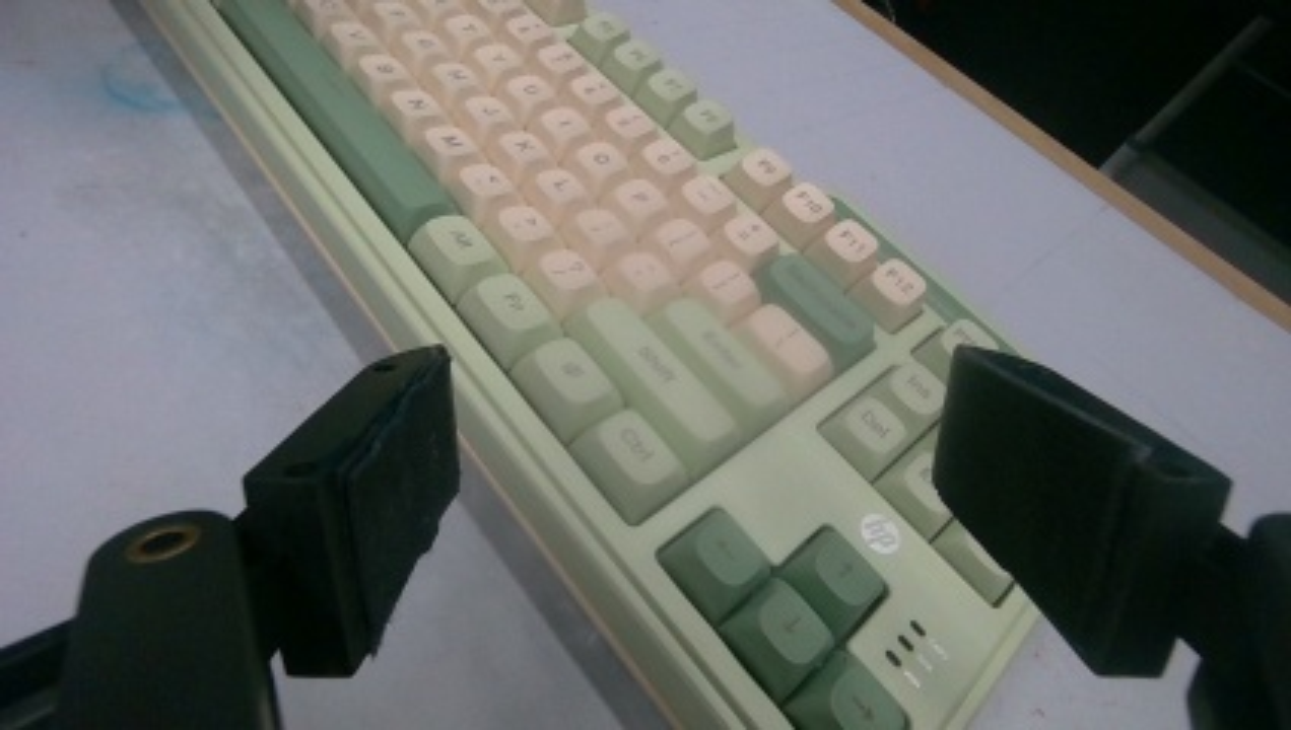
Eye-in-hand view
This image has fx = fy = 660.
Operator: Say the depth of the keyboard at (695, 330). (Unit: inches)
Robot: About 6.7 in from the camera.
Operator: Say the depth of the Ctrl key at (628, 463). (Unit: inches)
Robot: About 5.6 in from the camera.
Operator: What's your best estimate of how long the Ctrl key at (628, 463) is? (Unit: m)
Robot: It measures roughly 0.022 m.
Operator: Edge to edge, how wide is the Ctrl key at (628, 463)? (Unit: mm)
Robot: Probably around 16 mm.
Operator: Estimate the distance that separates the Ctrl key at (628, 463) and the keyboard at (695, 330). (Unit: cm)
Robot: 4.4 cm
